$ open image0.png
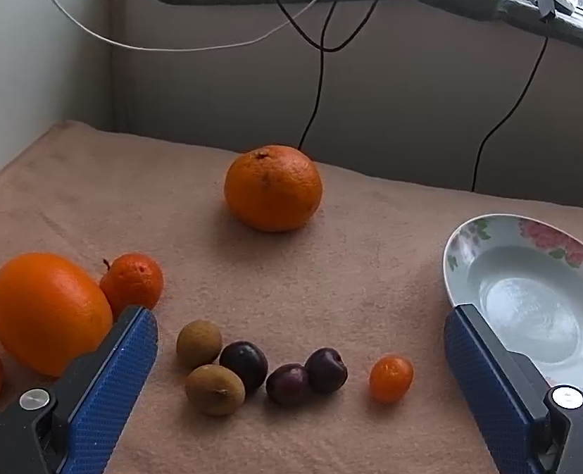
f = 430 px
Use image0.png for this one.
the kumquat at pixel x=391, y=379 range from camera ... 22.5 centimeters
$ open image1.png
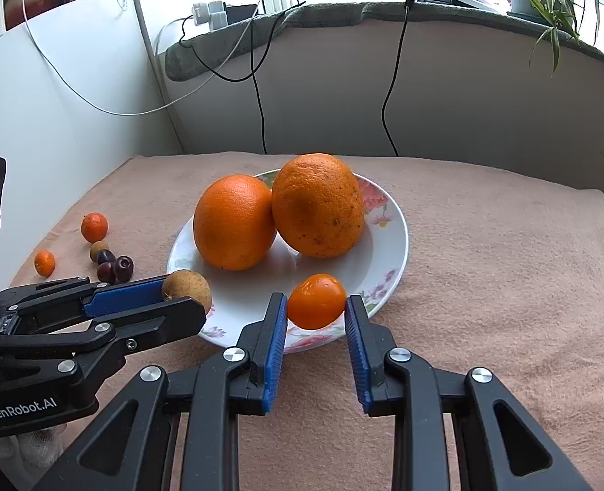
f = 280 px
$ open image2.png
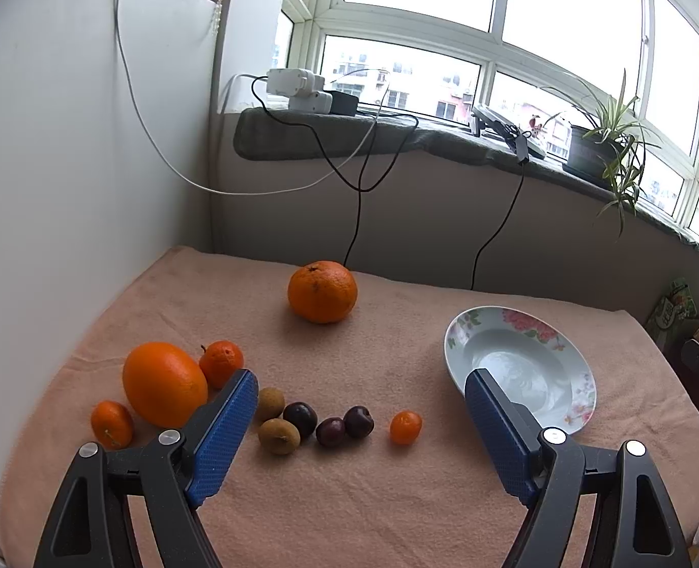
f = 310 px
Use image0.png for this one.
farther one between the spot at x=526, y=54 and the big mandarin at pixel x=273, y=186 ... the spot at x=526, y=54
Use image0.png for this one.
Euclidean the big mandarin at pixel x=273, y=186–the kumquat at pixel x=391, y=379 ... 15.4 centimeters
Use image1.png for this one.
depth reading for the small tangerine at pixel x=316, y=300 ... 11.8 centimeters
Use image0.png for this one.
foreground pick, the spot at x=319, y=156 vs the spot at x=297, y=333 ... the spot at x=297, y=333
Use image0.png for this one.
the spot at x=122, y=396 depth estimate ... 9.0 centimeters
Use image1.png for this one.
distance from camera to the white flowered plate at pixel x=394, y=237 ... 18.0 centimeters
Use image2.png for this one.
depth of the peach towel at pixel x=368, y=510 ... 17.1 centimeters
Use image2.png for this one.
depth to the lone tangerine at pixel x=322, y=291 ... 30.9 centimeters
